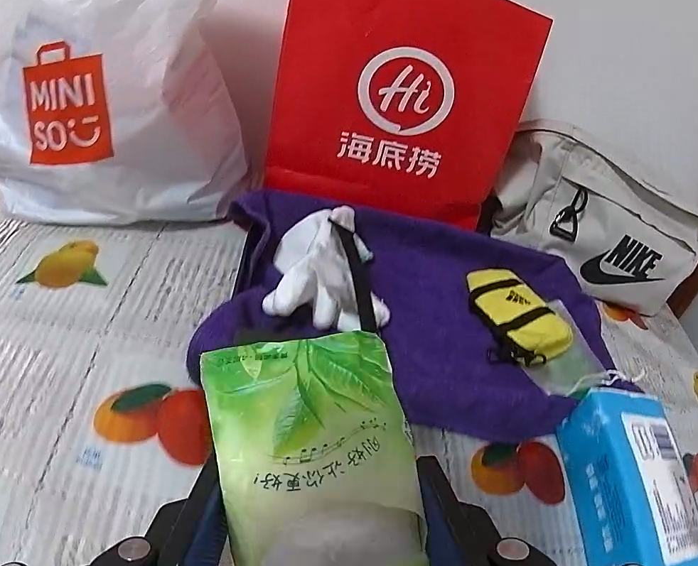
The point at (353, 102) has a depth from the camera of 0.373 meters.
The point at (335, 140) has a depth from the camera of 0.397 meters.
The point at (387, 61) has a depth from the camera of 0.348 meters.
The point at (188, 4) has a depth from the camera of 0.253 meters.
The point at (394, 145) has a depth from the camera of 0.398 meters.
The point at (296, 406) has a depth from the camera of 0.107 meters.
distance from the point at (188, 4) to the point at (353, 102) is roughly 0.171 meters
